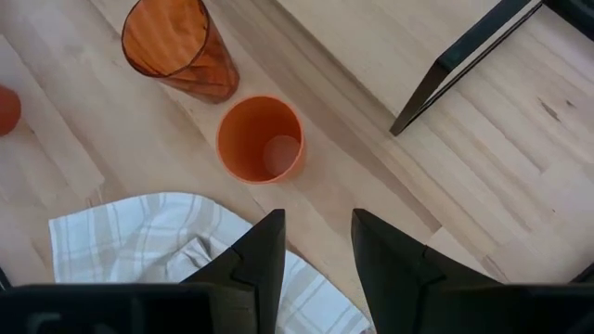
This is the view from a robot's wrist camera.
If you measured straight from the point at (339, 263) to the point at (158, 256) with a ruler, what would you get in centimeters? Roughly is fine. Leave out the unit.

20

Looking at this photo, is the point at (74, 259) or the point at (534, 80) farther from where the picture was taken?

point at (74, 259)

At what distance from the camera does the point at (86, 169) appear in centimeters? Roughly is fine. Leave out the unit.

41

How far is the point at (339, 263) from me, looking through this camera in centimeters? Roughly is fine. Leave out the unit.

34

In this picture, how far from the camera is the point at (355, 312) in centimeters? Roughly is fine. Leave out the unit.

33

